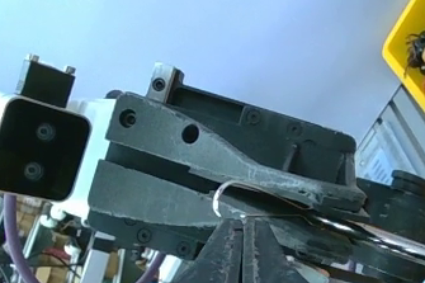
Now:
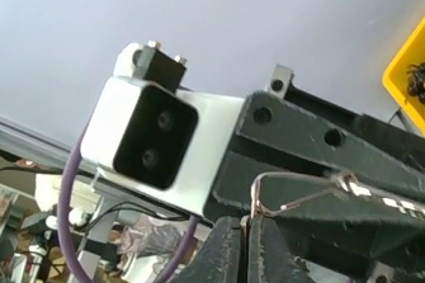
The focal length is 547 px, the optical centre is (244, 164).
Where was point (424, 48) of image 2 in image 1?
[424, 15]
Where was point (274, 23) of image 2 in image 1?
[263, 3]
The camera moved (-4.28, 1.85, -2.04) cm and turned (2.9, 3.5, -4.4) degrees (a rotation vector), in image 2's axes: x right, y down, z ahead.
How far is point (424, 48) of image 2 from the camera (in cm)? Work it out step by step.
Match in image 1: (424, 15)
Lens distortion: small
Without the rotation = (424, 15) rotated by (-2.9, -3.5, 4.4) degrees = (395, 59)
Disparity in x = 395 - 424 = -29 px
Pixels from centre = 395 - 244 = 151 px
Depth = (focal length * move right - pixels from centre * move ahead) / disparity = (547 * (-4.28) - 151 * (-2.04)) / (-29) = (-2341.16 - (-308.04)) / (-29) = -2033.12 / (-29) = 70.1 cm
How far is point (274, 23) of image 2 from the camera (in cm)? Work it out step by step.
Match in image 1: (263, 3)
Lens distortion: small
Without the rotation = (263, 3) rotated by (-2.9, -3.5, 4.4) degrees = (241, 33)
Disparity in x = 241 - 274 = -33 px
Pixels from centre = 241 - 244 = -3 px
Depth = (focal length * move right - pixels from centre * move ahead) / disparity = (547 * (-4.28) - (-3) * (-2.04)) / (-33) = (-2341.16 - 6.12) / (-33) = -2347.28 / (-33) = 71.1 cm
